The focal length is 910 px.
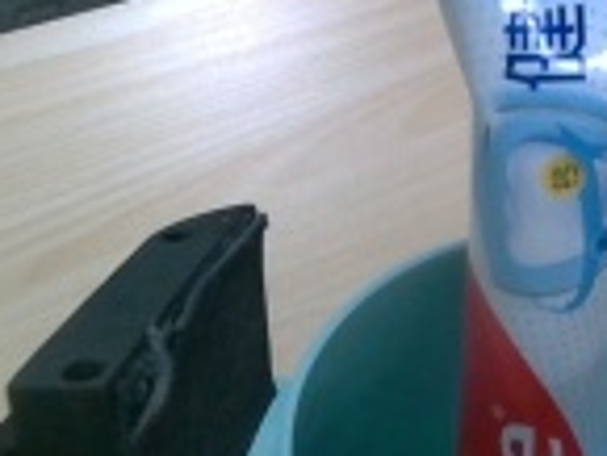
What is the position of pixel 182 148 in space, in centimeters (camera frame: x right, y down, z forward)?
(-4.0, -2.7, 32.2)

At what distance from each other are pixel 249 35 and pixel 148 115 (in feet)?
0.179

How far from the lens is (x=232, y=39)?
1.175 ft

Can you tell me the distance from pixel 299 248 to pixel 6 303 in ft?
0.281

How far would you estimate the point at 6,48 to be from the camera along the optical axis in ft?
1.166

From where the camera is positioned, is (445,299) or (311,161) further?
(311,161)

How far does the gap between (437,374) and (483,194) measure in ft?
0.245

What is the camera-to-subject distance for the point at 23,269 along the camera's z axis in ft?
0.958

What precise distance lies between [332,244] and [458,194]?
0.156 feet

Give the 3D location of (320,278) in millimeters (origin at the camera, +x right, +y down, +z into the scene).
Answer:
(6, 15, 287)

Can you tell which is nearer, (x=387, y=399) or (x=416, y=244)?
(x=387, y=399)

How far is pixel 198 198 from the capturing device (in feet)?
1.011

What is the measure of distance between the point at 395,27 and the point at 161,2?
9.3 centimetres

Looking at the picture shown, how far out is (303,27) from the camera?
1.191 feet

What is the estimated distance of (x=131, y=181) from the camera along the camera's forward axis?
1.028 ft

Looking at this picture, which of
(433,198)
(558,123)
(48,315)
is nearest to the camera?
(558,123)

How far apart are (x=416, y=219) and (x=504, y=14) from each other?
0.190 m

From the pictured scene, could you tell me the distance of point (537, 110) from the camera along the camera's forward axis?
11.1 cm

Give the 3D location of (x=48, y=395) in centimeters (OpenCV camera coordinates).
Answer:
(-1.8, 1.2, 7.0)

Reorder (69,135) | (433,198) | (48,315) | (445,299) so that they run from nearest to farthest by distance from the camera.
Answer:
(445,299) < (48,315) < (433,198) < (69,135)

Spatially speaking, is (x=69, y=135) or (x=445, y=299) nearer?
(x=445, y=299)

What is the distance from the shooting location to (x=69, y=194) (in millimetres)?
311

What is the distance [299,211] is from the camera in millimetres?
304
